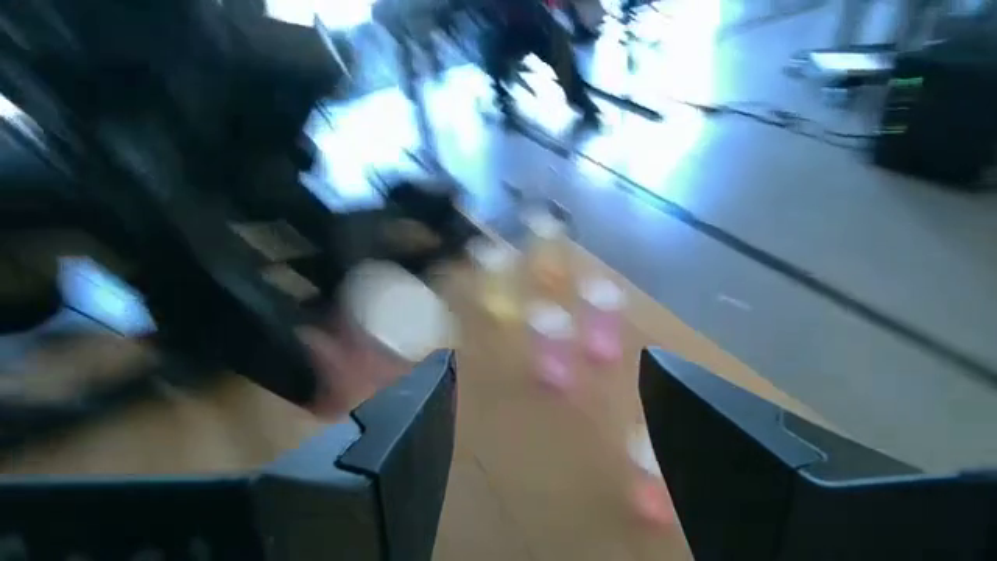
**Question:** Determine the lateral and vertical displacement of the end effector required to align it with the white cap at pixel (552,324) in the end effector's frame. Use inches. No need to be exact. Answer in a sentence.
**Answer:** To center the white cap at pixel (552,324) on the tool axis, the gripper moves 1 inch right and 3 inches down.

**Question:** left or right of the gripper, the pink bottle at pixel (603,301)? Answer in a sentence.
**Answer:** Relative to the end effector, the pink bottle at pixel (603,301) falls on the right.

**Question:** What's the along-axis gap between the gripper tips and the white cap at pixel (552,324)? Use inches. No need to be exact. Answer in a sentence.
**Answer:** In the pointing direction, the distance still to close between the jaws and the white cap at pixel (552,324) is 8 inches.

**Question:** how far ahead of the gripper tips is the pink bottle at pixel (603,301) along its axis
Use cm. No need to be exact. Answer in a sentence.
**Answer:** The forward distance from the fingertips along the tool axis to the pink bottle at pixel (603,301) is 21 centimetres.

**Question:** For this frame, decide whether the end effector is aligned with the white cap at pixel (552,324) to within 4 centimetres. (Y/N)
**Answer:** N

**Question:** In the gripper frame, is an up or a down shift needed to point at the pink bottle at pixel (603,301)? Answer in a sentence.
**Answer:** For pointing at the pink bottle at pixel (603,301), the required vertical shift in the end effector's frame is down.

